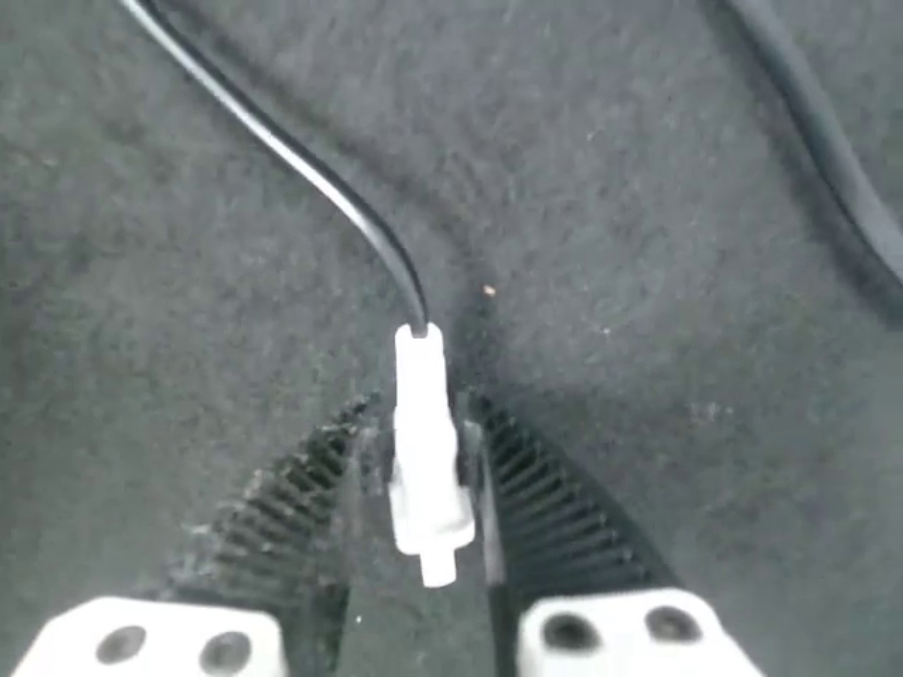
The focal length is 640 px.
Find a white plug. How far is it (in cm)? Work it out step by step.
Pixel: (431, 507)
Endpoints: (395, 460), (458, 451)
Apparent span = sqrt((458 - 395)**2 + (460 - 451)**2) = 64 px
Real span ~ 1.2 cm
Distance = focal length * real span / apparent span = 640 * 1.2 / 64 = 12.0 cm
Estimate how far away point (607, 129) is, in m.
0.11
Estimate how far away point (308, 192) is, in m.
0.12
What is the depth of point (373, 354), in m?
0.13
